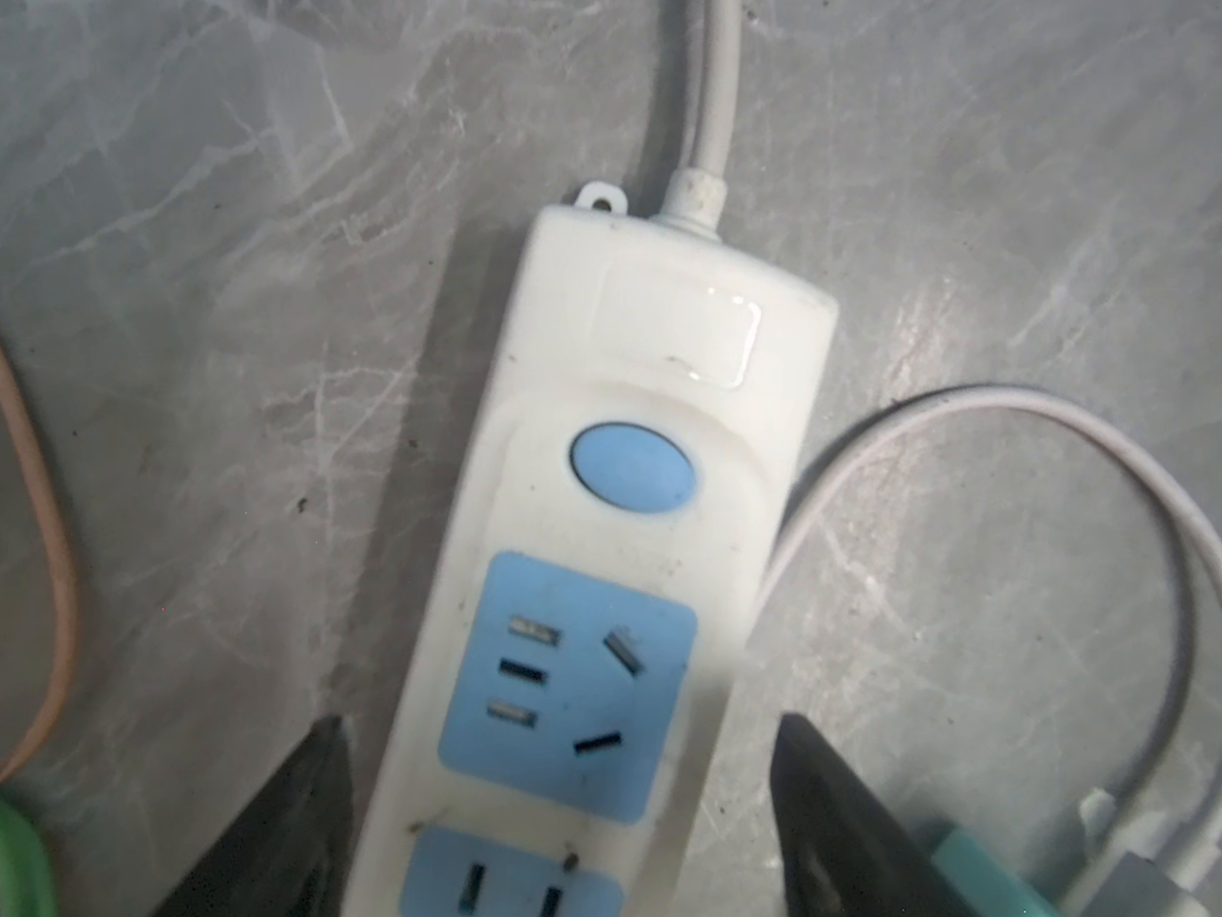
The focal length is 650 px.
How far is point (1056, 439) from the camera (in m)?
0.132
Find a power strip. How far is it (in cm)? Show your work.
Location: (643, 433)
Endpoints: (436, 571), (741, 657)
Apparent size = √((741 - 436)² + (657 - 571)²) = 317 px
True size ≈ 5.0 cm
Distance = focal length × true size / apparent size = 650 × 5.0 / 317 = 10.3 cm
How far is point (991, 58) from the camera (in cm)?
13.1
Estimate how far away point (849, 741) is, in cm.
13.3
